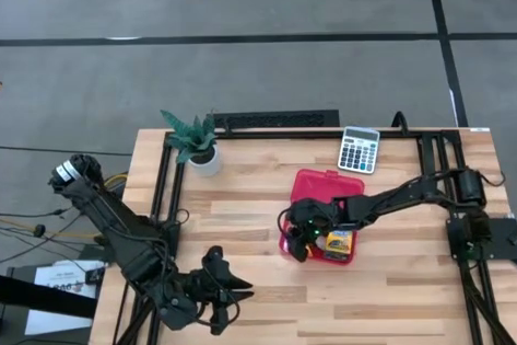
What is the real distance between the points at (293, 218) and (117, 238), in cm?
38.8
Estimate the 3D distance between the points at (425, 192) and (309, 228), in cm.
32.0
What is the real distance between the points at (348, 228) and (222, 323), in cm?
33.8
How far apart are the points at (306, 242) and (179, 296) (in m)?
0.387
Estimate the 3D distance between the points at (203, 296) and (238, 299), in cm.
8.4
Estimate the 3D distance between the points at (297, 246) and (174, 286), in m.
0.324
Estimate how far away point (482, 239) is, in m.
0.899
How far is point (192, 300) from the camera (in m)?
0.690
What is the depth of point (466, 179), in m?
0.704
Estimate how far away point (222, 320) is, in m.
0.661
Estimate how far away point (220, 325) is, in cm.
65.9
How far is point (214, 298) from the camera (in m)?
0.709
